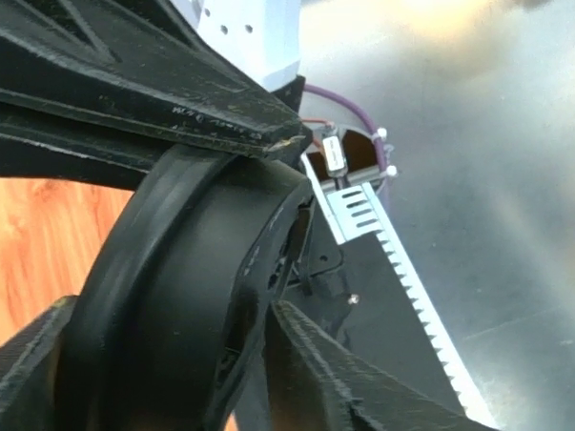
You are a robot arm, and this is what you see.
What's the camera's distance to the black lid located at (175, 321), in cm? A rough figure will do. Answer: about 11 centimetres
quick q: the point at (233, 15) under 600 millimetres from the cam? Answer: yes
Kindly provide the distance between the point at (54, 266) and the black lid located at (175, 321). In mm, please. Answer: about 469 millimetres
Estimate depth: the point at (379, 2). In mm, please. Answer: about 689 millimetres
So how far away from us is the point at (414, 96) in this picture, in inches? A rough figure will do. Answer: about 24 inches
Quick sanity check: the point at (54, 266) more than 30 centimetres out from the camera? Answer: yes
